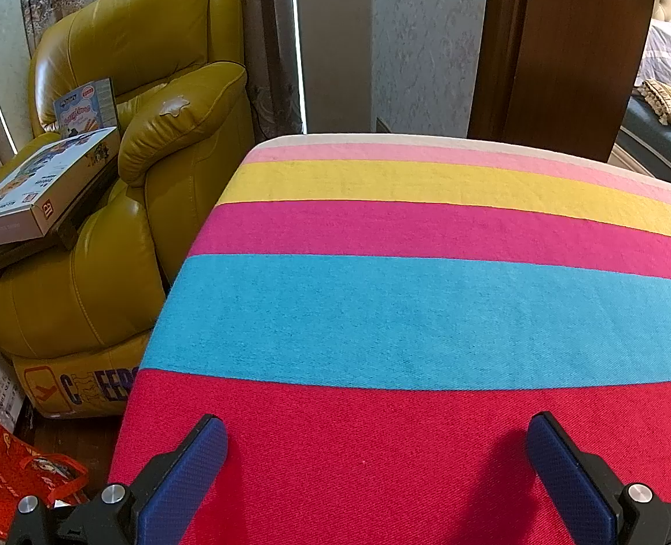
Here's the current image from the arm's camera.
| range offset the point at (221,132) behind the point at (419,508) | 582 millimetres |
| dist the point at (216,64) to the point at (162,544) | 1019 millimetres |
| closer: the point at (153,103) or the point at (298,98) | The point at (153,103) |
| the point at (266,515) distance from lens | 90 millimetres |
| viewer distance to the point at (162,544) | 58 millimetres |
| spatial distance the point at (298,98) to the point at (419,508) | 1416 millimetres |
